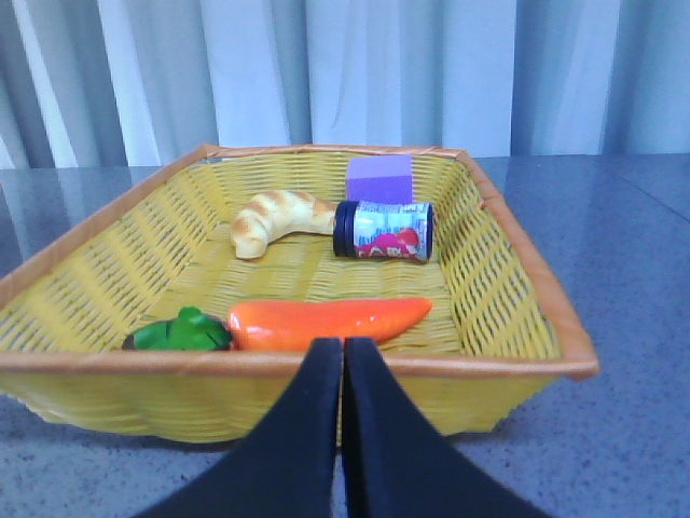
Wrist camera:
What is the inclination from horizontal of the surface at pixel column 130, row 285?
about 68 deg
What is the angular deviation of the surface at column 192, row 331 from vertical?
about 83 deg
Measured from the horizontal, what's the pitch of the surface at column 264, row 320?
about 22 deg
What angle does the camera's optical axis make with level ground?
about 27 deg
